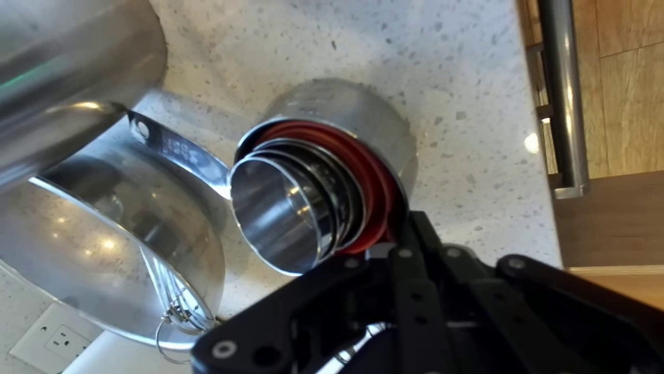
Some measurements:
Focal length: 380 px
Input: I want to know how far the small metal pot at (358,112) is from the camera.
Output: roughly 16.4cm
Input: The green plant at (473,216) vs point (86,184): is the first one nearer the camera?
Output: not found
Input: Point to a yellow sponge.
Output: can't see any yellow sponge
